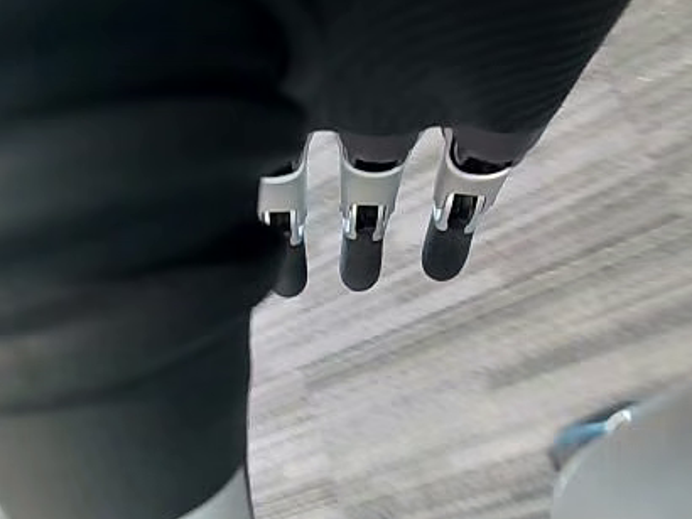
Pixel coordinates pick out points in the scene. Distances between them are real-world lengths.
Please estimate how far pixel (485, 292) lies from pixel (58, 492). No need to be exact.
23 inches
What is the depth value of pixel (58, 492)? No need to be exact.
2 inches
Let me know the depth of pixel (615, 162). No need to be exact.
23 inches
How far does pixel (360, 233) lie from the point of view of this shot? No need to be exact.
7 inches
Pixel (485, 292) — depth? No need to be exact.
24 inches
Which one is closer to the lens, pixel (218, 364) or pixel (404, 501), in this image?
pixel (218, 364)
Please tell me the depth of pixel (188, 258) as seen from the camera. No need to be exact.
2 inches
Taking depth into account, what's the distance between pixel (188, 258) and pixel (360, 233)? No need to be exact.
5 inches
